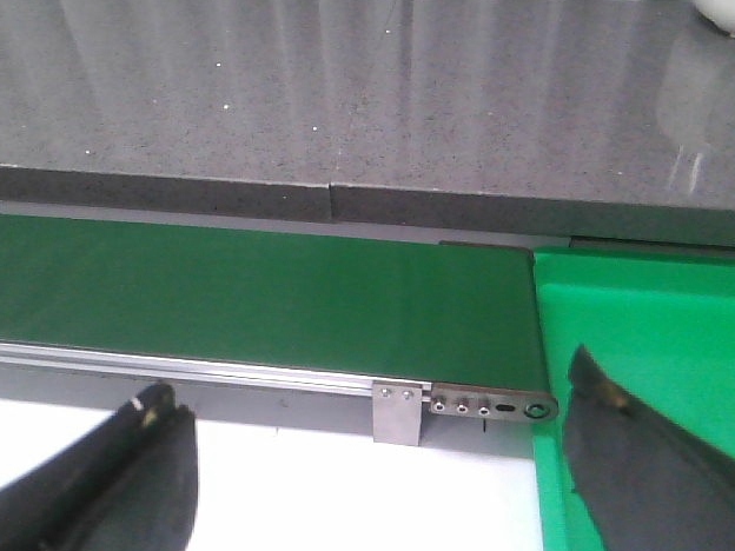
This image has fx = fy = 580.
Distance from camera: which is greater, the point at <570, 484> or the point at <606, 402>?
the point at <570, 484>

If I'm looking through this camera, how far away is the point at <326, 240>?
approximately 19.4 inches

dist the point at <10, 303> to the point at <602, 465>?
approximately 18.1 inches

